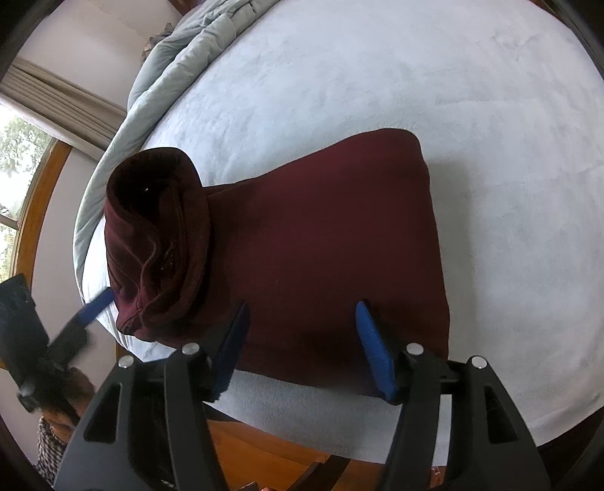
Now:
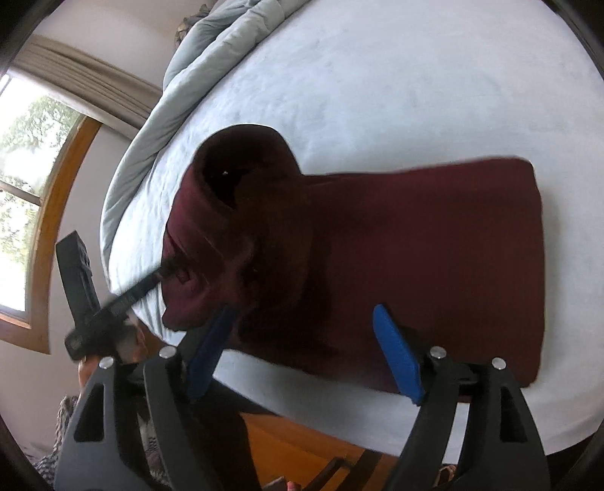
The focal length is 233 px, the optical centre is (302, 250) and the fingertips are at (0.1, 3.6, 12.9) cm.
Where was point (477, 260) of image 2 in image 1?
[360, 242]
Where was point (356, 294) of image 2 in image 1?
[248, 286]
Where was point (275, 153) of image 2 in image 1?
[181, 169]
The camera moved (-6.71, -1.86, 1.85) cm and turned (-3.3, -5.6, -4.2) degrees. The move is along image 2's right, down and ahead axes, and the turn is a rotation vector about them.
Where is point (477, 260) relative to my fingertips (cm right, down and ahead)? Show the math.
Match in image 1: (360, 242)
Lens distortion: too large to triangulate
Depth by eye ≈ 12.9 cm
Right of the camera ≈ 12.3 cm
Down from the camera ≈ 0.7 cm
Offset = (right, down, depth) − fingertips = (12.3, 0.7, 12.9) − (0.1, 3.6, 12.9) = (12.2, -2.9, 0.0) cm
Between the fingers? no
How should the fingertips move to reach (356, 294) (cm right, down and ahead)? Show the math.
Match in image 1: (248, 286)
Lens distortion: small
Without the rotation = (248, 286) rotated by (3.3, 5.6, 4.2) degrees = (270, 269)
Parallax in x = 270 − 356 = -86 px
Pixels from centre = 270 − 302 = -32 px
Depth = (focal length × move right − pixels from centre × move ahead) / parallax = (233 × (-6.71) − (-32) × 1.85) / (-86) = (-1563.43 − (-59.2)) / (-86) = -1504.23 / (-86) = 17.5 cm
Right of the camera = (x − centre x) × depth / focal length = (356 − 302) × 17.5 / 233 = 4.1 cm
Down from the camera = (y − centre y) × depth / focal length = (294 − 250) × 17.5 / 233 = 3.3 cm
Offset = (right, down, depth) − fingertips = (4.1, 3.3, 17.5) − (0.1, 3.6, 12.9) = (4.0, -0.3, 4.6) cm
Between the fingers? no
